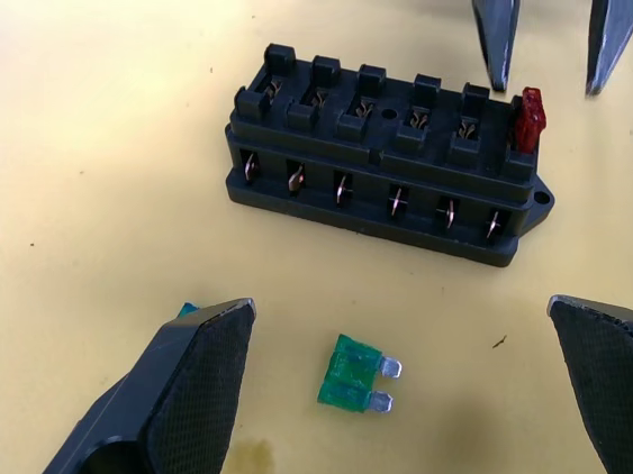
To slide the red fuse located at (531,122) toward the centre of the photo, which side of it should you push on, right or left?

right

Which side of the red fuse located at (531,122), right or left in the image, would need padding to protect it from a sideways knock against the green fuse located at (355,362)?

left

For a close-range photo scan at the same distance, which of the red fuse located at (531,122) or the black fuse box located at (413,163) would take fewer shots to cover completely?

the red fuse

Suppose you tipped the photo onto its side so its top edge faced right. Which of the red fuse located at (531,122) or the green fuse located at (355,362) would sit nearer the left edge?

the green fuse

